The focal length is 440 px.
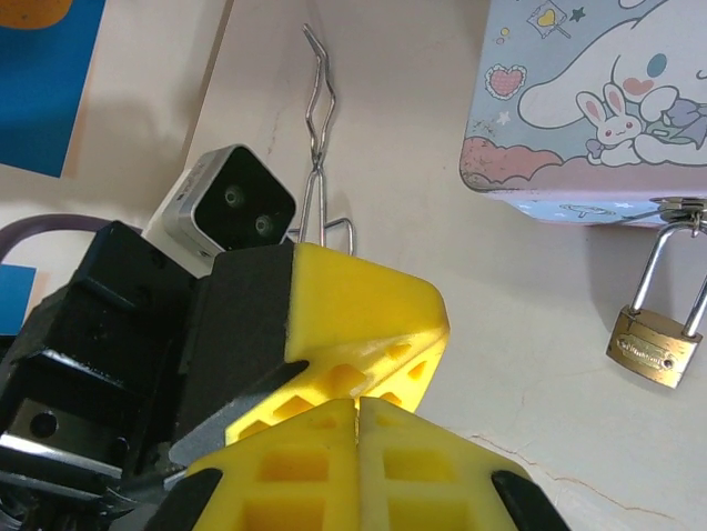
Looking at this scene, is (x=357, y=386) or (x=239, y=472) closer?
(x=239, y=472)

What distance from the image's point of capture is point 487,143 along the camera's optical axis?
0.192 m

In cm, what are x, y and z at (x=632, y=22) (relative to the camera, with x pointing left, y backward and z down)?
(-10.1, -15.8, -8.8)

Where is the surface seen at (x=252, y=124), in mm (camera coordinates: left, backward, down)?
(113, -488, -158)

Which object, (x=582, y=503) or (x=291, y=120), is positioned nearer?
(x=582, y=503)

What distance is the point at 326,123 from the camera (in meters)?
0.389

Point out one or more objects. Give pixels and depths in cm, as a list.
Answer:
- padlock [653, 347]: 18.4 cm
- hasp [677, 207]: 15.7 cm
- worktop [497, 332]: 25.3 cm

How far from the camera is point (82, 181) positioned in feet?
1.878

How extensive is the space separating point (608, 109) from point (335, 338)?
0.138 metres

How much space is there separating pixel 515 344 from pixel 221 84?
1.618 ft

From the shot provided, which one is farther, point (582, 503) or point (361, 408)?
point (582, 503)

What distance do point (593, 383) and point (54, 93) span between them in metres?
0.633

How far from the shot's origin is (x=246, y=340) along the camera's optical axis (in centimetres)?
10.1

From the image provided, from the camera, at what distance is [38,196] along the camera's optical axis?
0.546 meters

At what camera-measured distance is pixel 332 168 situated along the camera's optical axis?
37.9 cm

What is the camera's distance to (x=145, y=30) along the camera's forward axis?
564 mm

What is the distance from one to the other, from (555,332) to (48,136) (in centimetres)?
60.5

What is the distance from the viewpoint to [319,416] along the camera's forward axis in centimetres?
8.2
